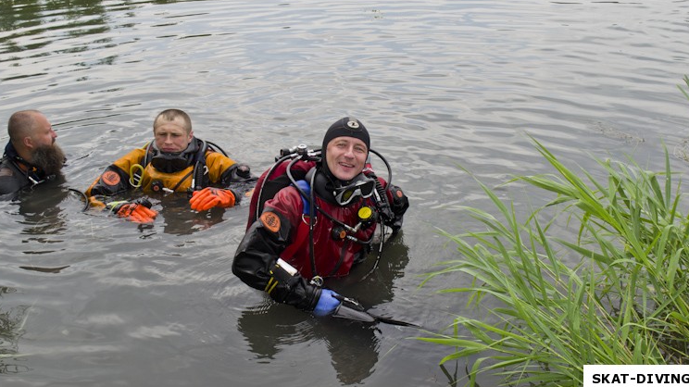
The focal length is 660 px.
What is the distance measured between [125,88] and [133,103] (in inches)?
27.3

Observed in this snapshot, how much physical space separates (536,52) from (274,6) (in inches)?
270

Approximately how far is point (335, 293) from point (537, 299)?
1398 mm

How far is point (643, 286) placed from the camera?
296 cm

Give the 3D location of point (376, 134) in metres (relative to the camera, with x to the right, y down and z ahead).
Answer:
(0.36, -0.66, 7.41)

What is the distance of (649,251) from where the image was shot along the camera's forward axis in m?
3.08

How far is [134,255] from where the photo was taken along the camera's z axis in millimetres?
5144

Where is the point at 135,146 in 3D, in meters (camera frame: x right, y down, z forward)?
(-2.38, -0.53, 7.47)

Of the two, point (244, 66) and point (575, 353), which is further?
point (244, 66)

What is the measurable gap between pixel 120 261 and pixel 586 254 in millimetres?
3437

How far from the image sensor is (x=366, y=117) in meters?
7.94

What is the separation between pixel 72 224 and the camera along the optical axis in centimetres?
576

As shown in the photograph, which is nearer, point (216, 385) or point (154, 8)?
point (216, 385)

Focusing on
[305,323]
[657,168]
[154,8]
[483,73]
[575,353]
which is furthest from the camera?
[154,8]

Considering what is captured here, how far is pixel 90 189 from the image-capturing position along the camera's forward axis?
6.14 meters

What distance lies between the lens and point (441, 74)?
949cm

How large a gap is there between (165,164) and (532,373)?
13.2ft

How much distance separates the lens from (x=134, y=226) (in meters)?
5.68

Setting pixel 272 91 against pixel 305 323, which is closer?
pixel 305 323

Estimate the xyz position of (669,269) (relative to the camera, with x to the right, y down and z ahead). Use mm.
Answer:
(1392, 328, 2814)

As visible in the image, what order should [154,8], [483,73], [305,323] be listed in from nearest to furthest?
1. [305,323]
2. [483,73]
3. [154,8]

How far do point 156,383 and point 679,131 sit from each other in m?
6.05

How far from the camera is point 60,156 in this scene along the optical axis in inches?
264
